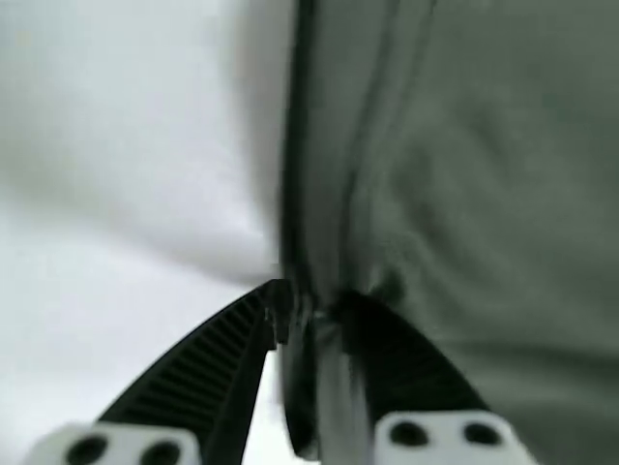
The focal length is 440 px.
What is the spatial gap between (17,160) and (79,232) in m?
0.020

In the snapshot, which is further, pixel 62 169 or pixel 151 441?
pixel 62 169

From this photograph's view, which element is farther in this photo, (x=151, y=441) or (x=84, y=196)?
(x=84, y=196)

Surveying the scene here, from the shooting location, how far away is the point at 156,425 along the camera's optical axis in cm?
7.8

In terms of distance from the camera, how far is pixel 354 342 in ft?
0.337

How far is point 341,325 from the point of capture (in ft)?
0.368

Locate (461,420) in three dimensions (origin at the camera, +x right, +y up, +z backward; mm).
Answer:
(27, -33, -77)

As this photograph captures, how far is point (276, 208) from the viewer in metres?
0.100

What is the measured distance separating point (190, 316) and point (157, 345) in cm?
1.6

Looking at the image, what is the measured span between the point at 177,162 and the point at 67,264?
4.3 centimetres

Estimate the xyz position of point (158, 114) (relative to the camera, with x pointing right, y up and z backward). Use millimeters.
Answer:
(-30, 23, -86)

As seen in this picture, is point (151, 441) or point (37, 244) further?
point (37, 244)

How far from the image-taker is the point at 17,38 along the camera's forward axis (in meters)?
0.079

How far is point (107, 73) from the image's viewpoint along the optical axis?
0.269 feet

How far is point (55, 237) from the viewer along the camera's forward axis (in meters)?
0.104

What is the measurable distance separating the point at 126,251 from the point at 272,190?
0.039 m

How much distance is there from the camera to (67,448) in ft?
0.228
